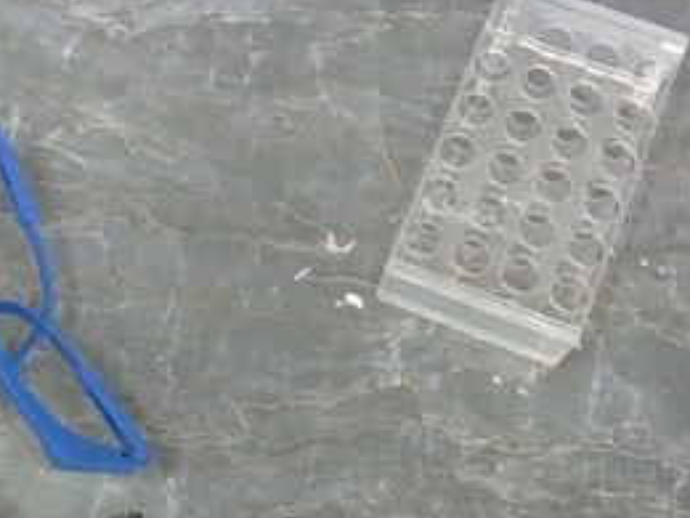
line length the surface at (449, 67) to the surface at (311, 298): 11.7 cm
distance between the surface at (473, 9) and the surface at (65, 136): 18.2 cm
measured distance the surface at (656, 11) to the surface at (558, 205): 11.9 cm
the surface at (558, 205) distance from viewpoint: 40.5 cm
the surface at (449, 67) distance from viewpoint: 45.7 cm
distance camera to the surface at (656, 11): 47.2 cm
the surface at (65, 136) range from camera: 43.5 cm
